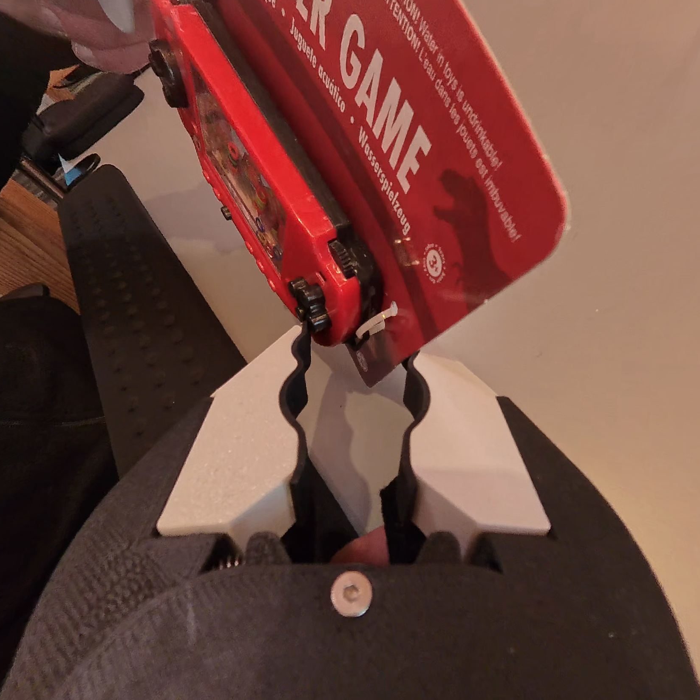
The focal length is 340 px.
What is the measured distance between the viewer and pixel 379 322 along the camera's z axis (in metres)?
0.121

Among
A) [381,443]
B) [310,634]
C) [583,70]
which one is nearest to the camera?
[310,634]

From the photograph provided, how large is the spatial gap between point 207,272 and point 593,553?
0.317 metres

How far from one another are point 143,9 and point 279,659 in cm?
29.0

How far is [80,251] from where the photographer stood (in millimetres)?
373

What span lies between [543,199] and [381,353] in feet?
0.261

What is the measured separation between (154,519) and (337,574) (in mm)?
36

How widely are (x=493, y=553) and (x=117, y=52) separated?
308mm

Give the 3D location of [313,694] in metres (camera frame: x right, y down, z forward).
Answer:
(-0.004, 0.041, 0.040)

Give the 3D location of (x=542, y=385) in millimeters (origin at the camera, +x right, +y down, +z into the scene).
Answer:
(90, 17, 158)

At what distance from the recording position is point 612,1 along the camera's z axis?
270mm

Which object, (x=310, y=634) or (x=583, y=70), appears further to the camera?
(x=583, y=70)

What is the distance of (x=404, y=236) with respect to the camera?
0.319 feet

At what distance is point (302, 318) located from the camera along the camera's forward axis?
0.437 feet

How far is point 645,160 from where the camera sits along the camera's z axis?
193 millimetres

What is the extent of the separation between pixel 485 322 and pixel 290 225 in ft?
0.385

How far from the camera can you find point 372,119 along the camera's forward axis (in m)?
0.090

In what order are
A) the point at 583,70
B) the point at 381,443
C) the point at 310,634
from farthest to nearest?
the point at 583,70, the point at 381,443, the point at 310,634

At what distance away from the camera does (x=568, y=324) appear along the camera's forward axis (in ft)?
0.547

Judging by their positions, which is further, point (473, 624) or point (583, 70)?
point (583, 70)

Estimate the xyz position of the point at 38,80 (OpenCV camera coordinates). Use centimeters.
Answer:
(-22.8, -19.7, 26.0)

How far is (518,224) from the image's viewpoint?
6.7cm
